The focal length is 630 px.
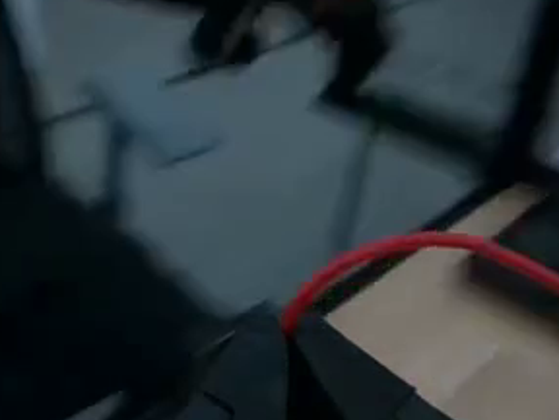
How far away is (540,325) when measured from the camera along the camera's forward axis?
54.6 cm

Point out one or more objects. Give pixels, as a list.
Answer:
- slack bow [437, 240]

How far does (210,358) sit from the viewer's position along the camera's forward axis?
1.450 feet

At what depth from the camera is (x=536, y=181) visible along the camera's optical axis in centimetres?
71.0

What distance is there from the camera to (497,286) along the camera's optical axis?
56.7 centimetres

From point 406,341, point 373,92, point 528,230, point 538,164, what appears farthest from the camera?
point 373,92

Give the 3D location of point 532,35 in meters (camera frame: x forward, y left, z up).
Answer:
(0.641, -0.244, 0.169)

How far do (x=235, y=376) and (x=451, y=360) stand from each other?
461 mm

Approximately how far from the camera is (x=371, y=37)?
2.631ft

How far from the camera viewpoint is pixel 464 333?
1.747 ft

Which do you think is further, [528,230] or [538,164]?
[538,164]

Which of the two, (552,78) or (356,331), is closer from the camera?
(356,331)

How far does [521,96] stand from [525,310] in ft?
0.78

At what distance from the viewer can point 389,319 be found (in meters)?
0.54

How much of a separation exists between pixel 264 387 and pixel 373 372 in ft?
0.05

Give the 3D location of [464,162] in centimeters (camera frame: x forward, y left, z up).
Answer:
(76.2, -21.4, 5.5)

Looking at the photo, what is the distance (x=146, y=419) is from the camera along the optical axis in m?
0.45

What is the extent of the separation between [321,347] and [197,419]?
0.092 feet
